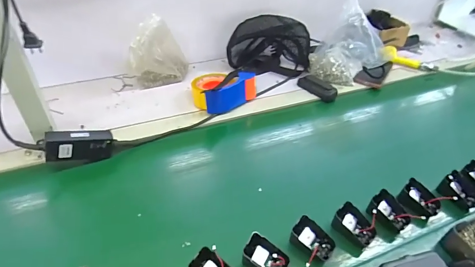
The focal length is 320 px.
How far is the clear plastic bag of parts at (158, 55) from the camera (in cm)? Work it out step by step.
Opposite edges: (141, 22), (177, 83)
Actual size ~ 17.9 cm
Size in the image = sqrt((177 - 141)**2 + (83 - 22)**2) = 71 px
Depth = focal length * actual size / size in the image = 320 * 17.9 / 71 = 80.7 cm
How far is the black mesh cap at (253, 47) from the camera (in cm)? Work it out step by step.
Opposite edges: (211, 89), (304, 25)
Actual size ~ 32.0 cm
Size in the image = sqrt((304 - 211)**2 + (89 - 25)**2) = 113 px
Depth = focal length * actual size / size in the image = 320 * 32.0 / 113 = 90.6 cm
